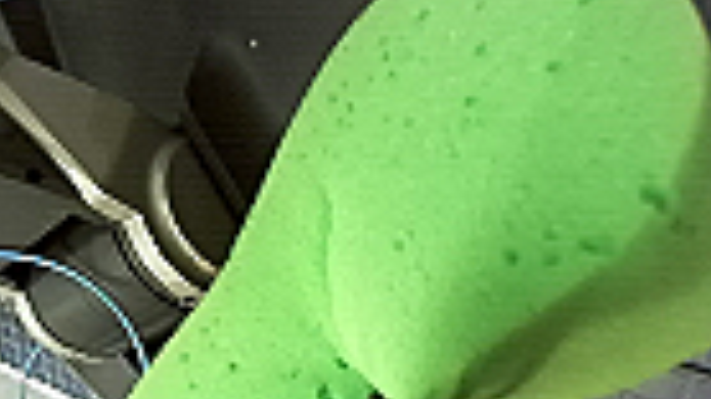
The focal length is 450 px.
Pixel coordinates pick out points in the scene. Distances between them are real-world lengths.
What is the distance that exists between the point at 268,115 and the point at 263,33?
2.11 inches

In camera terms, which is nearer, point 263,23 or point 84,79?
point 263,23

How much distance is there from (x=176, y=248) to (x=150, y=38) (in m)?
0.193

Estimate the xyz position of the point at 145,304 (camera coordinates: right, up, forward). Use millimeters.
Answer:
(-128, -64, 264)

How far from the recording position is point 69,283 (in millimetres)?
278

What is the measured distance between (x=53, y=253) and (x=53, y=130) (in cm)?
8.7

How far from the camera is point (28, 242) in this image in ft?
0.847

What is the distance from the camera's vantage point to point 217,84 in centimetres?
29.4

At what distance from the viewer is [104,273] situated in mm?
262

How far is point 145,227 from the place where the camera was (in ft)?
0.800

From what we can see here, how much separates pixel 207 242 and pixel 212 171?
0.049 metres

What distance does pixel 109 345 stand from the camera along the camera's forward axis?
0.306 meters

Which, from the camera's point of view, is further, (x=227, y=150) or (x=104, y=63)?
(x=104, y=63)

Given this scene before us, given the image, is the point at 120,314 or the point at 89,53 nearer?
the point at 120,314

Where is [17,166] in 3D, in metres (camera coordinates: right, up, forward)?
(-0.177, 0.017, 0.221)

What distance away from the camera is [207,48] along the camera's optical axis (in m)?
0.303

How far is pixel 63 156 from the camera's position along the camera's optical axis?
22.8 centimetres

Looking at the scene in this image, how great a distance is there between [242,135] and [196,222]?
0.066 meters

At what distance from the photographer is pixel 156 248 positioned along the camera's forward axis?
24.5 centimetres

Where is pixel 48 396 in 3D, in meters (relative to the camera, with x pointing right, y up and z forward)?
(-0.740, -0.476, 1.029)

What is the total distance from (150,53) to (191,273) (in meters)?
0.199
